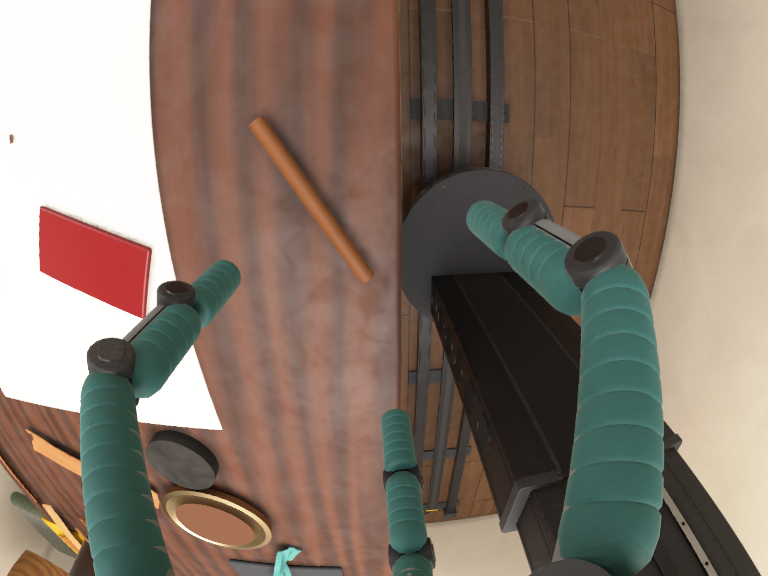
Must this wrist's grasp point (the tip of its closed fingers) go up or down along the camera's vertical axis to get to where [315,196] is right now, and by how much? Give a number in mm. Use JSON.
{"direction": "up", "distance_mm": 93}

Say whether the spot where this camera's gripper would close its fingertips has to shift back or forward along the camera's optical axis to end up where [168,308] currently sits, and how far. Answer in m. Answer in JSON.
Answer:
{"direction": "back", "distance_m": 0.058}

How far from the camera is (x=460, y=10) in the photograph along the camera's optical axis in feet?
2.68

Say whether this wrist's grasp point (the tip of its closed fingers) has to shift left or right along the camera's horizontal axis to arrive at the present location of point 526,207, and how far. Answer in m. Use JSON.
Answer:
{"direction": "right", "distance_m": 0.053}

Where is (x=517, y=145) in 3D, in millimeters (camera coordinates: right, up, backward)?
(410, 438, -1016)

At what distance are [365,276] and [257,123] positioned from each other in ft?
0.56

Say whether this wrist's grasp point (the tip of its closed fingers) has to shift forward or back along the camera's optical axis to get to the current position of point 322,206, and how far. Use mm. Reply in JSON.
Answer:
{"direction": "forward", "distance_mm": 149}

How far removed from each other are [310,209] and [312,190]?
0.02 meters

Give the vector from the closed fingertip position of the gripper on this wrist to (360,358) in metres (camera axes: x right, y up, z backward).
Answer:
(-0.018, -0.065, -0.232)

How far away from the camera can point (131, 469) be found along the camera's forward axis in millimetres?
56

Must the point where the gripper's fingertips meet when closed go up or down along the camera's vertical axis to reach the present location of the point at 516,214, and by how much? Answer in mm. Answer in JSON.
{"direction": "up", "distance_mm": 36}

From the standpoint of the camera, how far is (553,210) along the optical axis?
110.6 centimetres

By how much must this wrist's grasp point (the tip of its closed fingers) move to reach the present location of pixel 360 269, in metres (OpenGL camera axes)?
(-0.014, 0.030, -0.173)

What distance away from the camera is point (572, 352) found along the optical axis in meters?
0.57

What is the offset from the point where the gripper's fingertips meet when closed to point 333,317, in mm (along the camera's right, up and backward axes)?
(-45, -18, -210)

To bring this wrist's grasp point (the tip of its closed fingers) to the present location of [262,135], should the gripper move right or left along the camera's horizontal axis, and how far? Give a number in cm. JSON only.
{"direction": "left", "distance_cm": 9.6}

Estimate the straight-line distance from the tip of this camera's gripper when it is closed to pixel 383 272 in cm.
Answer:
19.4

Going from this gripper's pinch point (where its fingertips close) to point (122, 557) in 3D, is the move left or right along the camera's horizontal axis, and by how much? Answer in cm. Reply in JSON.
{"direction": "left", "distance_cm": 3.6}

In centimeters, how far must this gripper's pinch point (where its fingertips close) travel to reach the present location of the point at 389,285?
19.9
